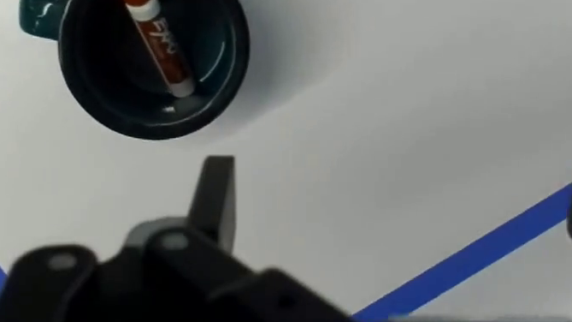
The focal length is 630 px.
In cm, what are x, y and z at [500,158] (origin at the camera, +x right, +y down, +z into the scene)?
(15.9, -0.3, 46.8)

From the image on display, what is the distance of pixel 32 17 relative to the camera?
0.339 metres

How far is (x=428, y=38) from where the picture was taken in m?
0.438

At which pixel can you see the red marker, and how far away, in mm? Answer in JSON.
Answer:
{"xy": [155, 28], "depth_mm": 342}

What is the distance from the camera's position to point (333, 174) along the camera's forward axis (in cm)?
45.7

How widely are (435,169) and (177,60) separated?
0.209m

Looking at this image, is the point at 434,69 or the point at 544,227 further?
the point at 544,227

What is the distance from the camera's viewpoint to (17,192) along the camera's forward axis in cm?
43.6

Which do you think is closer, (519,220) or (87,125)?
(87,125)

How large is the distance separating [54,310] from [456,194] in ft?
1.340

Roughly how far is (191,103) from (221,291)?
0.287 m

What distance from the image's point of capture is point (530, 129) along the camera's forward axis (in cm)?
46.4

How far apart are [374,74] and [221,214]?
328mm

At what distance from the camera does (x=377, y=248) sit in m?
0.477

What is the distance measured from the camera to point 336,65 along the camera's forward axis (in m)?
0.436

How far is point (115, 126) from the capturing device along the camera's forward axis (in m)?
0.343

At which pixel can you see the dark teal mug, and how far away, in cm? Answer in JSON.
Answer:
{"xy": [67, 56], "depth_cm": 32.7}

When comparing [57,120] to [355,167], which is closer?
[57,120]

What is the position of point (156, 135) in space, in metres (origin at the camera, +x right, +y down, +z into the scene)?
(-0.073, -0.014, 0.351)
